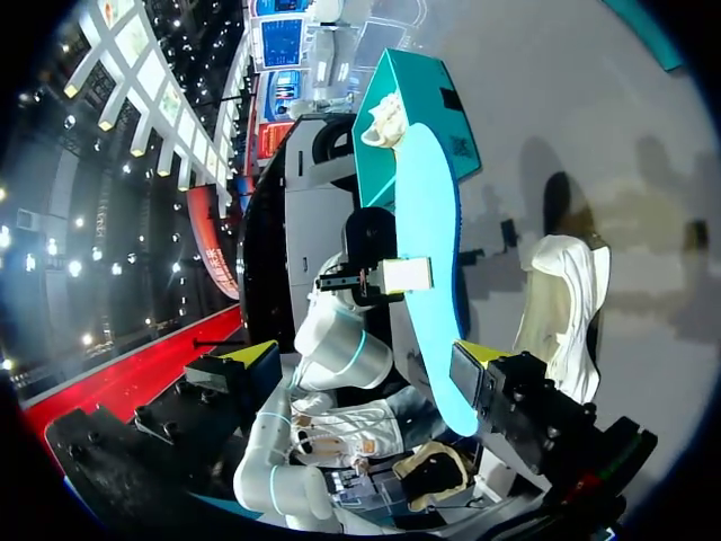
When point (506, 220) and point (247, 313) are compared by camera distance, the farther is point (247, 313).
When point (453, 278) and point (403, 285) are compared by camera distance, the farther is point (403, 285).
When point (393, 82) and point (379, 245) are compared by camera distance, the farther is point (393, 82).
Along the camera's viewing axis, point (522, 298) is 0.326 m out.
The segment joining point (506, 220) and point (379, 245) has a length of 0.238 m.
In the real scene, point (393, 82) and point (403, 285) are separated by 0.553 m, point to point.
